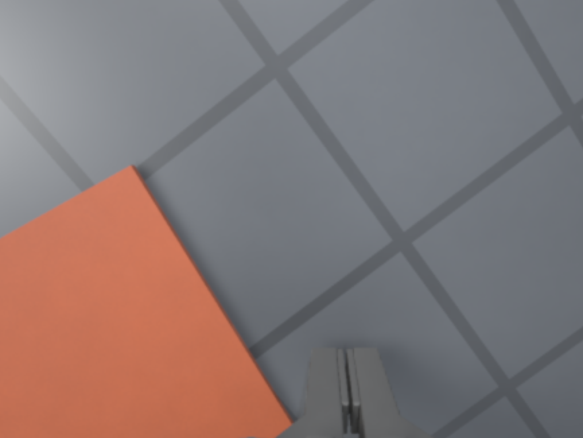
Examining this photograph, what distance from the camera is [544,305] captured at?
12.0 centimetres

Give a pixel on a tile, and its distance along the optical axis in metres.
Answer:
(74, 369), 0.114 metres

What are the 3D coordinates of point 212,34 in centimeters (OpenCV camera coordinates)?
(-2.0, -4.7, 10.6)

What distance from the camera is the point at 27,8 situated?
10.3 cm

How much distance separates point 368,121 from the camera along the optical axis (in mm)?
111

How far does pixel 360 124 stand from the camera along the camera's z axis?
111mm

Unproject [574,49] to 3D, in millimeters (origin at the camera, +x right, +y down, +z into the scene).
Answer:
(78, -46, 110)

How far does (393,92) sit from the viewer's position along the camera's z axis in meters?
0.110

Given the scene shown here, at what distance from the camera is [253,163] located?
111 millimetres

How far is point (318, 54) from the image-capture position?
0.353 ft

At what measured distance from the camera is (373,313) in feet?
0.388
